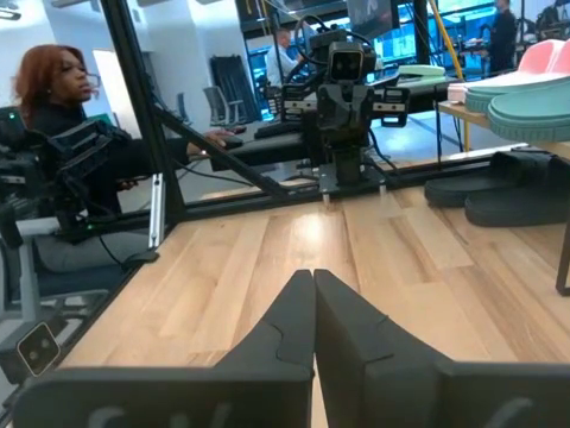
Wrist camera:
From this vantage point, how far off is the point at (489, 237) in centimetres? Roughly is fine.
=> Its depth is about 50cm.
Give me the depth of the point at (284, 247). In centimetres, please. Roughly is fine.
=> About 59cm from the camera.
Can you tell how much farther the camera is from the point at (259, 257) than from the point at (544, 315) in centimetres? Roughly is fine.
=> 23cm more distance.
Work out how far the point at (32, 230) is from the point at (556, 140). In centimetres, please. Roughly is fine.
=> 86cm
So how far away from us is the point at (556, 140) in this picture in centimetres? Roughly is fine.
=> 30cm.
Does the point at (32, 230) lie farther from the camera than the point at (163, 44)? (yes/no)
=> no
